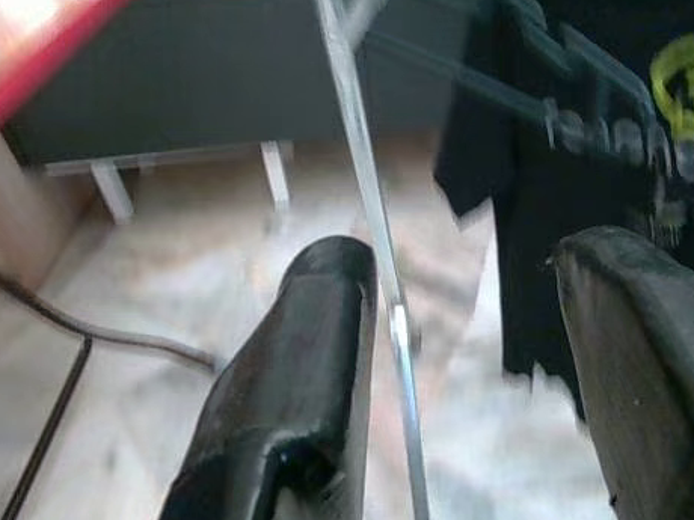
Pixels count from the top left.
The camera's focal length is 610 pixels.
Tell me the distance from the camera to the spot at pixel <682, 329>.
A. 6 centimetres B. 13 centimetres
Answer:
A
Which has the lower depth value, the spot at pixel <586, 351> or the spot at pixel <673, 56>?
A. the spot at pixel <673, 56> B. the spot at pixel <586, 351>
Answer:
B
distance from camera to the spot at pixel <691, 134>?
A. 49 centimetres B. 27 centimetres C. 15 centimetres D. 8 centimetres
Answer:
A
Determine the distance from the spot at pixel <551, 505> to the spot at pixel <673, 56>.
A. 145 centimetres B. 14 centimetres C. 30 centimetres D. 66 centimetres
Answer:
D
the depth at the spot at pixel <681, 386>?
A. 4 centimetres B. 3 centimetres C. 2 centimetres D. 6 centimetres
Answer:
D
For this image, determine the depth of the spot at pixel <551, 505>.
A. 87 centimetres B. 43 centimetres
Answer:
A
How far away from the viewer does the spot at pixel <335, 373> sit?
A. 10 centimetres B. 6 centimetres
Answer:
B
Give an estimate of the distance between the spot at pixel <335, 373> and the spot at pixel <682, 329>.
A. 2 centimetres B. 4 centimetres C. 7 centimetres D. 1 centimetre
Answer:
B
